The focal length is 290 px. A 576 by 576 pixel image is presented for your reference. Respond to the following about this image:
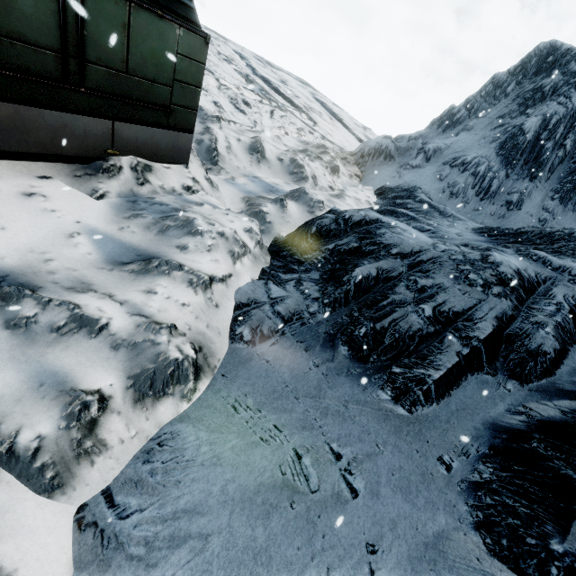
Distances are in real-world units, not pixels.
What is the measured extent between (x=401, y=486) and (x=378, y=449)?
395mm

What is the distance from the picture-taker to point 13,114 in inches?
168

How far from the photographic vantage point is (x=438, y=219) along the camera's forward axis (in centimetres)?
1217

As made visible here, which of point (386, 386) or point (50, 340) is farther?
point (386, 386)

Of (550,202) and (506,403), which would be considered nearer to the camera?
(506,403)

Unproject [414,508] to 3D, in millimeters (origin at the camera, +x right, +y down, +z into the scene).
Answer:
(1294, 2261, 2947)

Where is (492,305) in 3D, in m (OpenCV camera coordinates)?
(3.63, 0.31, 5.11)

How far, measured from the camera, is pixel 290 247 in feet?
21.8

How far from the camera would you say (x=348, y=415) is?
11.9 ft

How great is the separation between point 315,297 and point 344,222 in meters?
2.61

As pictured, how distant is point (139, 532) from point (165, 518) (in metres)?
0.21

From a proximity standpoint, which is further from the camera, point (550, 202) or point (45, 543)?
point (550, 202)

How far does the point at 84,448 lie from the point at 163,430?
715 millimetres

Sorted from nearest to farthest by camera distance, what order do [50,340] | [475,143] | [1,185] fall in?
1. [50,340]
2. [1,185]
3. [475,143]

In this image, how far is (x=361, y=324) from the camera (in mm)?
4500

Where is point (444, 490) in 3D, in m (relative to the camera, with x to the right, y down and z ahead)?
(1.69, 2.20, 3.12)

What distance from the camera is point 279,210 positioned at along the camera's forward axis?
25.1ft

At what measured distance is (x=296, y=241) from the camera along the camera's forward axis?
673cm

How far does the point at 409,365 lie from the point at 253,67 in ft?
106

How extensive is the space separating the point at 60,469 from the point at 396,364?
3937mm

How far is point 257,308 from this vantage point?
15.3 feet

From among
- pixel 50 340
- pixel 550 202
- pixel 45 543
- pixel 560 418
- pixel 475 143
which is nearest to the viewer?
pixel 45 543

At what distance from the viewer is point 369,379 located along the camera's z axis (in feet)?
13.3
